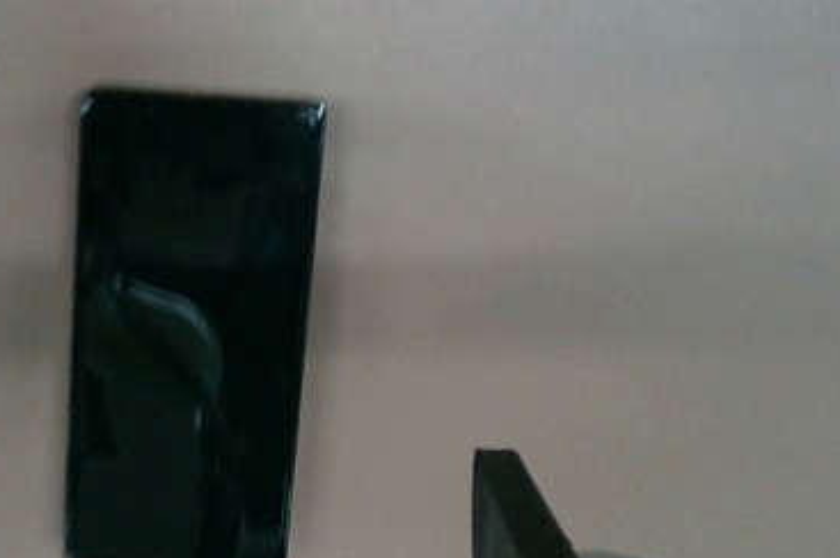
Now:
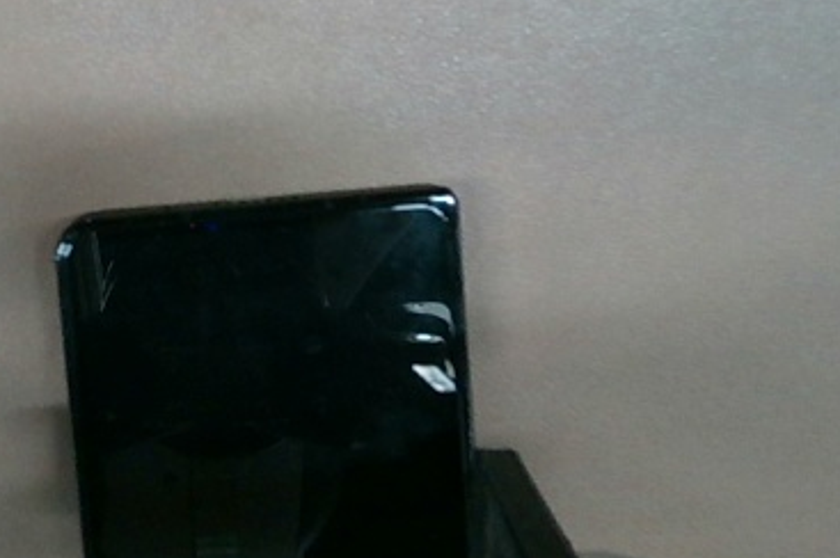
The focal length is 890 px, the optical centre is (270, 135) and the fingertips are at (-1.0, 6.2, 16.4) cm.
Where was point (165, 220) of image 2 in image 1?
[148, 98]
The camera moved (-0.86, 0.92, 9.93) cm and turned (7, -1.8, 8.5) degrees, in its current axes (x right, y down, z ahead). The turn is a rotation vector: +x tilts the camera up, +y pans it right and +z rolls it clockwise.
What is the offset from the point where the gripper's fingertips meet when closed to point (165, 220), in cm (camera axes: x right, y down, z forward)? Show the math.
Same point in image 1: (148, 98)
Lens distortion: small, but the shift is too small to rely on once the turn is undone
Estimated depth: about 15.6 cm
Right of the camera = (x - centre x) * depth / focal length = (165 - 270) * 15.6 / 890 = -1.8 cm
Down from the camera = (y - centre y) * depth / focal length = (220 - 135) * 15.6 / 890 = 1.5 cm
From the fingertips = (right, down, depth) - fingertips = (-1.8, 1.5, 15.6) - (-1.0, 6.2, 16.4) = (-0.8, -4.7, -0.8) cm
Between the fingers? no
